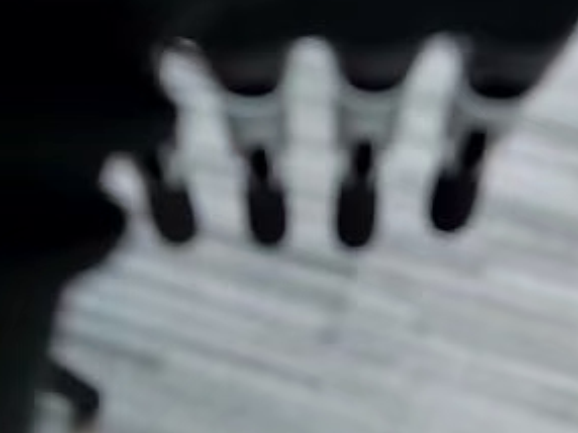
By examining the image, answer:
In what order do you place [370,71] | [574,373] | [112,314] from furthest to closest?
[112,314] → [574,373] → [370,71]

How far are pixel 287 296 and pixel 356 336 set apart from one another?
8.0cm

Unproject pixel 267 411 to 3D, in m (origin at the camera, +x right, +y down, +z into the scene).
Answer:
(-0.019, 0.175, 0.556)

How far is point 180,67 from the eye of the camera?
2.546 feet

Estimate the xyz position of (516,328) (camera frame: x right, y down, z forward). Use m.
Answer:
(0.213, 0.103, 0.573)

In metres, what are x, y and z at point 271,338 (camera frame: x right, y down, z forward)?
(-0.016, 0.115, 0.594)

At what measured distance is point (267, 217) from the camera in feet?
0.56

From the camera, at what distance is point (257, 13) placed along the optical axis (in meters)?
0.09

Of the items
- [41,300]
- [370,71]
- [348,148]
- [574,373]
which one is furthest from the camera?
[574,373]

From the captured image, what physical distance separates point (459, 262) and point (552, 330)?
0.11 m

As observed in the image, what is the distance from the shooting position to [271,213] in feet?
0.56

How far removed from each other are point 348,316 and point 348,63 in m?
0.50

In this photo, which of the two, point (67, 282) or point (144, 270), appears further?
point (144, 270)

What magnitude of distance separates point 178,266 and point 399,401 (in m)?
0.26

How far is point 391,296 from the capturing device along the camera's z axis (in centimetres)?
60.5

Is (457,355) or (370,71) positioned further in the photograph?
(457,355)

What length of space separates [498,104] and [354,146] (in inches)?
1.51

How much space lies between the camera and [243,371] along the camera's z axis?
0.58 metres

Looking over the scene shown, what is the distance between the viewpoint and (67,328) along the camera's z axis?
2.036 feet

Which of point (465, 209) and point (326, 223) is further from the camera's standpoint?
point (326, 223)

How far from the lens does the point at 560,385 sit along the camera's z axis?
1.772ft

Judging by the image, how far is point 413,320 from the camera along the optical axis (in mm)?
589

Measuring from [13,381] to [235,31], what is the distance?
0.192ft
